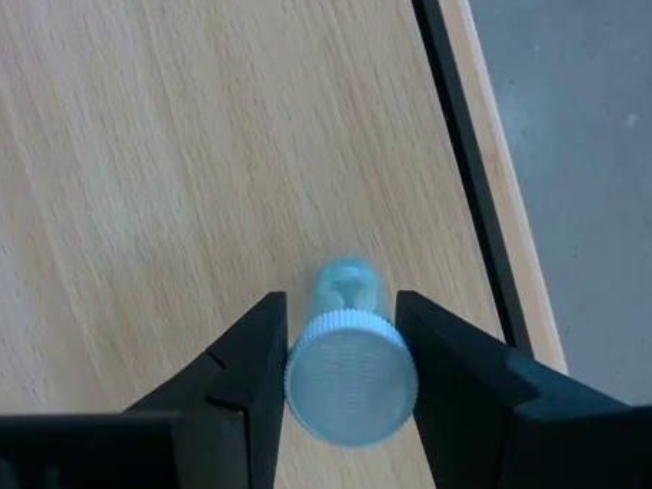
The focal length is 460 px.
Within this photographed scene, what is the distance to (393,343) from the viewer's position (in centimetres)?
8.6

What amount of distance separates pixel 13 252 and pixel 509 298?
7.07 inches

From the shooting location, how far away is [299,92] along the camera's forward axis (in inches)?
5.79

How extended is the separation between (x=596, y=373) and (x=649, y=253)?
12.17 inches

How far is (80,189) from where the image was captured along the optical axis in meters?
0.139

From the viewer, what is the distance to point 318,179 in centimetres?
15.0

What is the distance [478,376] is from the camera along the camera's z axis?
0.071m

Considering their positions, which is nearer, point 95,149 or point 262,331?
point 262,331

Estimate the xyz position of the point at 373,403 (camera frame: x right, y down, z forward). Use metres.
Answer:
(0.009, 0.030, 0.086)

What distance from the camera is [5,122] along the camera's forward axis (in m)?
0.135

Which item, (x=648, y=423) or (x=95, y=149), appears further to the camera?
(x=95, y=149)

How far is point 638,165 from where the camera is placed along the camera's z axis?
109.1 cm

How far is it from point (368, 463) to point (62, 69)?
0.161 meters

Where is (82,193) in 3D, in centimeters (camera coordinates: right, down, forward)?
(-7.5, -1.6, 13.9)

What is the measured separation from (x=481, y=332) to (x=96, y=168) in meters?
0.119

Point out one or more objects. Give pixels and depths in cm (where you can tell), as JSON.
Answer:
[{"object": "small pale blue medicine bottle", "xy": [345, 286]}, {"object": "wooden board", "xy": [69, 198], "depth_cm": 13.9}]

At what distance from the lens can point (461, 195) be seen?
0.157 meters

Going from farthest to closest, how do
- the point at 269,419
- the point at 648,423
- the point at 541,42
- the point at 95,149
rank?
the point at 541,42 → the point at 95,149 → the point at 269,419 → the point at 648,423
